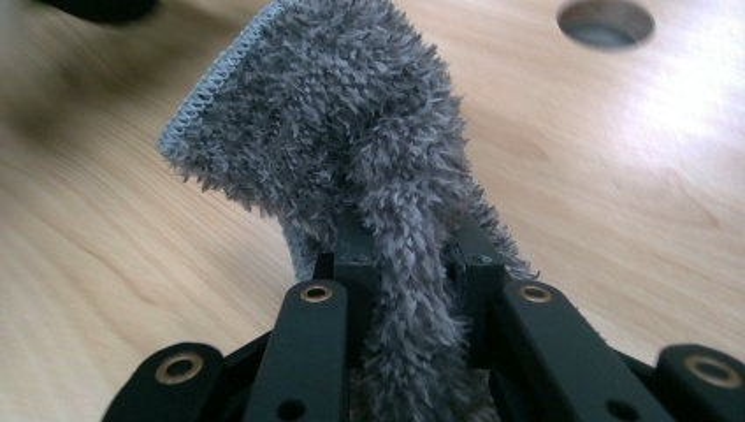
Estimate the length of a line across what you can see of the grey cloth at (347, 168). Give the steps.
Actual span ≈ 8.0 cm
Opposite edges: (246, 31), (466, 331)
Span in the image = √((466 - 246)² + (331 - 31)²) = 372 px
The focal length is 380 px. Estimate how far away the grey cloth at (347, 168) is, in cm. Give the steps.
Distance from the camera = focal length · actual span / span in the image = 380 · 8.0 / 372 = 8.2 cm
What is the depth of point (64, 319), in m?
0.16
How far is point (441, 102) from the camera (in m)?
0.09
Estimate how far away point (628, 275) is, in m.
0.14
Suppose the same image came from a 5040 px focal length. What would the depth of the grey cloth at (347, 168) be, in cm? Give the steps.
Distance from the camera = focal length · actual span / span in the image = 5040 · 8.0 / 372 = 108.4 cm
